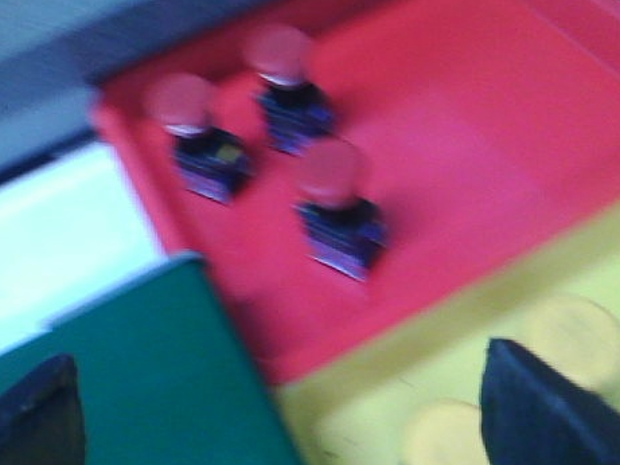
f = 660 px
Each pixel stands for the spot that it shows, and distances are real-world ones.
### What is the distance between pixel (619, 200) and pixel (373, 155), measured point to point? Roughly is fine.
Approximately 6 inches

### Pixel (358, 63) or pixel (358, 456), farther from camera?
Pixel (358, 63)

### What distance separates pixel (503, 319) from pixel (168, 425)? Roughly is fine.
Approximately 7 inches

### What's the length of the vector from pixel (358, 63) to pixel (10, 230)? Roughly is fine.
Approximately 10 inches

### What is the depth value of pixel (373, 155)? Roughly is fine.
Approximately 17 inches

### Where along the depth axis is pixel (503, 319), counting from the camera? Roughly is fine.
Approximately 14 inches

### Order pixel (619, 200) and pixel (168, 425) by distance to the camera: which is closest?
Pixel (168, 425)

